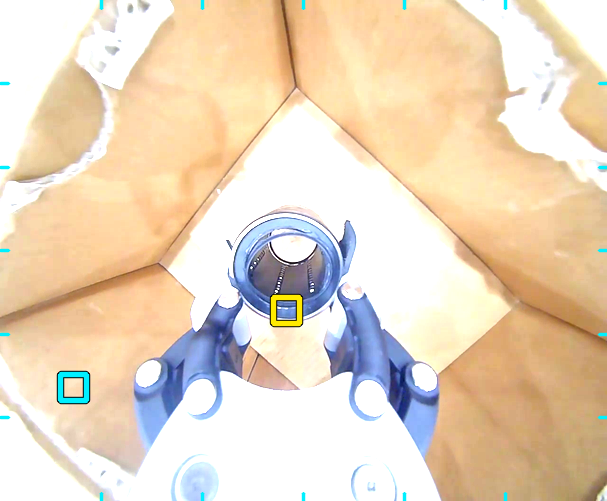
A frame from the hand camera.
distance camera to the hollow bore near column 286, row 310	99 mm
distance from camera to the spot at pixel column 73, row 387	107 mm
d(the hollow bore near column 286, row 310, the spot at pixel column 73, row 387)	120 mm
